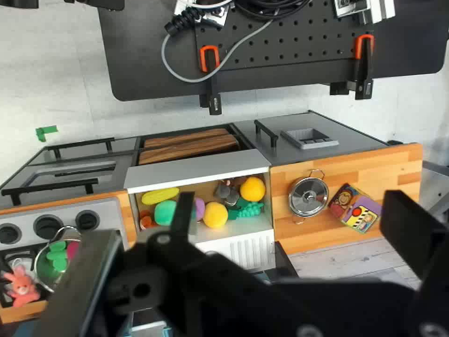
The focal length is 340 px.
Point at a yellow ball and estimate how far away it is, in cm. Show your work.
Position in the image: (253, 186)
Opposite edges: (247, 200), (258, 178)
Size in the image = sqrt((258 - 247)^2 + (200 - 178)^2) = 25 px
Physical size: about 6.2 cm
Depth = focal length * physical size / size in the image = 340 * 6.2 / 25 = 84.3 cm
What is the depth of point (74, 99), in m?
1.21
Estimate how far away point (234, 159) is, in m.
0.88
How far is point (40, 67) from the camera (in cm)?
115.3
